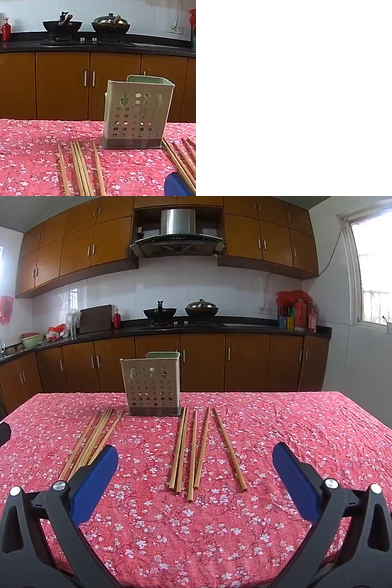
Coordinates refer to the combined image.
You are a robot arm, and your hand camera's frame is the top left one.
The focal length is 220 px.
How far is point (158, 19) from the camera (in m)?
1.929
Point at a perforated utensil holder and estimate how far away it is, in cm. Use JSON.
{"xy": [135, 116], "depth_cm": 42.0}
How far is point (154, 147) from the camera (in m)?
0.445
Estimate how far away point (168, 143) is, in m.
0.449
